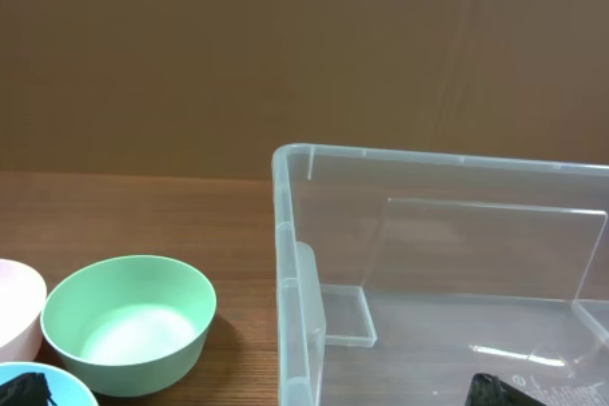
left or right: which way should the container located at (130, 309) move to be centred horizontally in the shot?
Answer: right
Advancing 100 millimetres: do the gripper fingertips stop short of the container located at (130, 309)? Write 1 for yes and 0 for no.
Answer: 1
